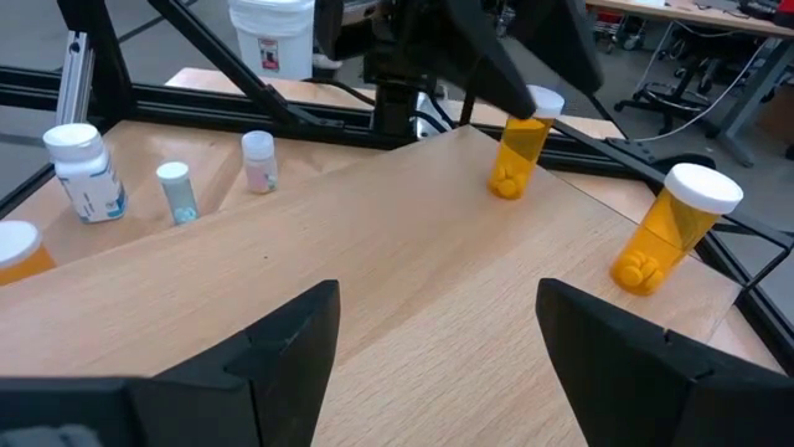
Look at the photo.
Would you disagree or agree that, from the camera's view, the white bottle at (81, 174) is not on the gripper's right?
agree
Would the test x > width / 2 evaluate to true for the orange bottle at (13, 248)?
no
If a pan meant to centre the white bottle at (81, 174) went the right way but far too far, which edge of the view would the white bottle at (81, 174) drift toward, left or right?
right
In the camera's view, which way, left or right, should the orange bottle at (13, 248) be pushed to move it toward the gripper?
right
